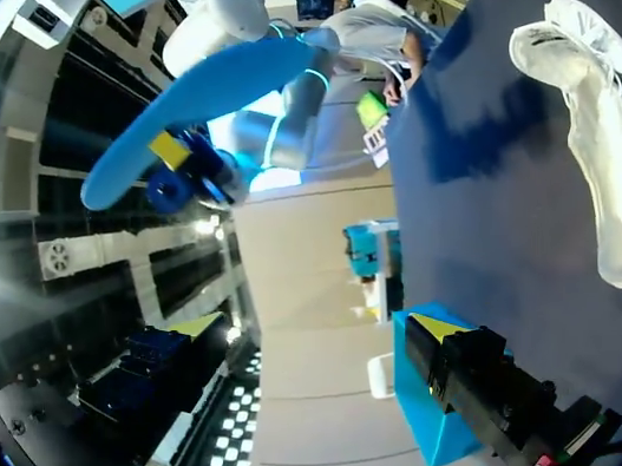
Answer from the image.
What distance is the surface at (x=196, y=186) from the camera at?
~0.29 meters
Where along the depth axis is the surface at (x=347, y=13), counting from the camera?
~0.71 meters
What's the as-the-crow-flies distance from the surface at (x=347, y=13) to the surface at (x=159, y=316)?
~5.57 meters
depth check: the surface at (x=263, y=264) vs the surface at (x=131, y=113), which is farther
The surface at (x=131, y=113)
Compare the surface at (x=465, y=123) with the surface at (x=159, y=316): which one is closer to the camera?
The surface at (x=465, y=123)
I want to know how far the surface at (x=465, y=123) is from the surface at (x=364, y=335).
~2.57 meters
